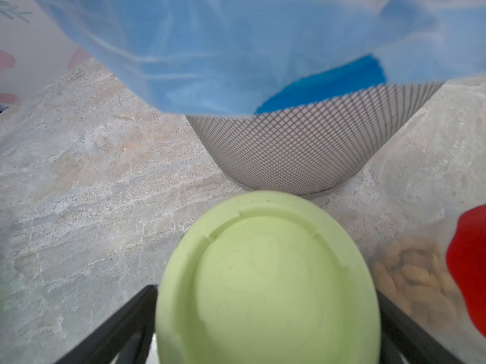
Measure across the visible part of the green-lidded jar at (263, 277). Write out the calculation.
Real size ≈ 7.6 cm
Endpoints: (162, 277), (371, 277)
Size in the image = 371 − 162 = 209 px
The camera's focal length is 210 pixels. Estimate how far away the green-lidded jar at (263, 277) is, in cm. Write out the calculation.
Depth = focal length × real size / size in the image = 210 × 7.6 / 209 = 7.6 cm
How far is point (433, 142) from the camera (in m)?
0.251
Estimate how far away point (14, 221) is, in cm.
23.8
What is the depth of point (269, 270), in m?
0.080
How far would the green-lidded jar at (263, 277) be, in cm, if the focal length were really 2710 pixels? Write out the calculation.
Depth = focal length × real size / size in the image = 2710 × 7.6 / 209 = 98.5 cm
